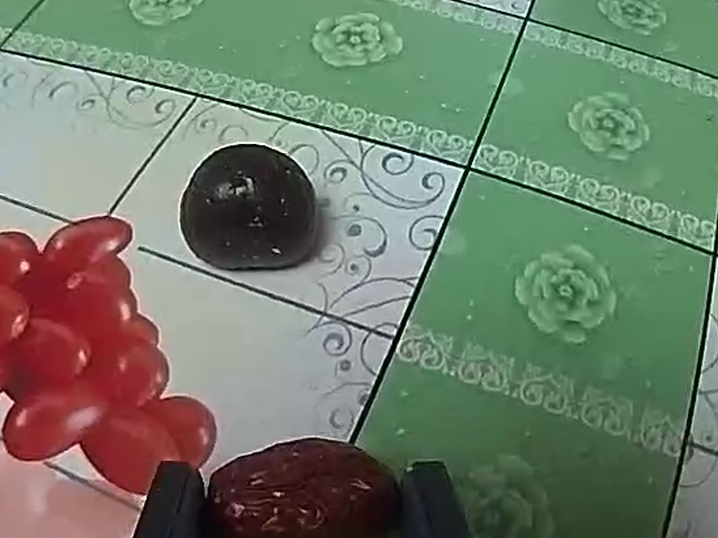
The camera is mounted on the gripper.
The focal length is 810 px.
How wide does the dark fruit near column 250, row 215 measure? 26mm
At what distance from the camera does the dark fruit near column 250, row 215 appear? 149mm
